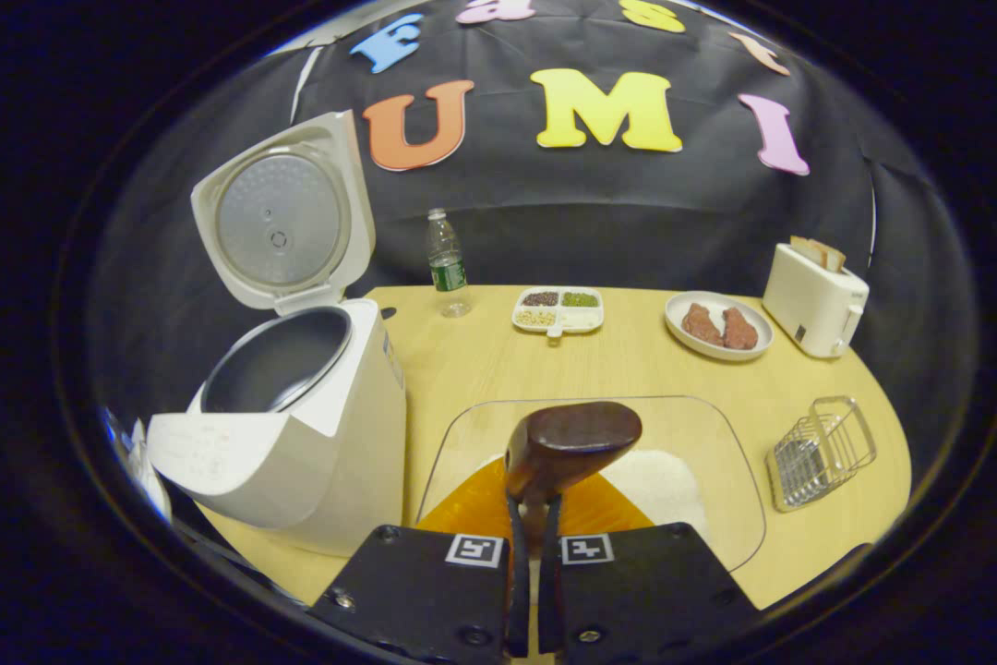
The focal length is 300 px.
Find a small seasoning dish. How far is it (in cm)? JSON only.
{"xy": [555, 310], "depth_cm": 54.4}
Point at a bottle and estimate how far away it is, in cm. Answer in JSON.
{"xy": [444, 252], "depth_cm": 49.8}
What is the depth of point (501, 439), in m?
0.316
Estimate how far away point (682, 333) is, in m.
0.431
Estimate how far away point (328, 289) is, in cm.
29.1
